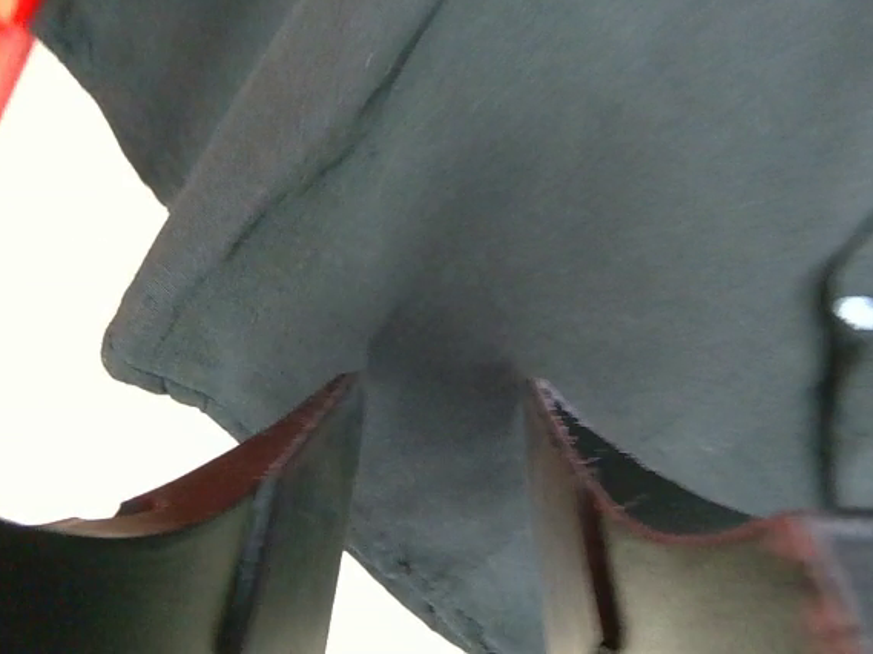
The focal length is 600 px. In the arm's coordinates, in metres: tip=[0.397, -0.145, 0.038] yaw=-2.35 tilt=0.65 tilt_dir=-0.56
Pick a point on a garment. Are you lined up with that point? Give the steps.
Garment: pixel (459, 155)
Going straight down, the gripper lands at: (453, 368)
Error right in the picture ≈ 0.002 m
Error up in the picture ≈ 0.057 m
Picture right, in the arm's axes = (cos(yaw), sin(yaw)) = (cos(-2.35), sin(-2.35)) = (-0.703, -0.711)
Picture up, in the arm's axes = (-sin(yaw), cos(yaw)) = (0.711, -0.703)
Move = error right × picture right + error up × picture up = 0.002 × (-0.703, -0.711) + 0.057 × (0.711, -0.703) = (0.039, -0.041) m
Goal = tip + move = (0.397, -0.145) + (0.039, -0.041) = (0.436, -0.186) m
Distance to move = √(0.039² + (-0.041)²) = 0.057 m
Lined up (within 0.02 m)? 0.057 ≥ 0.02, so no
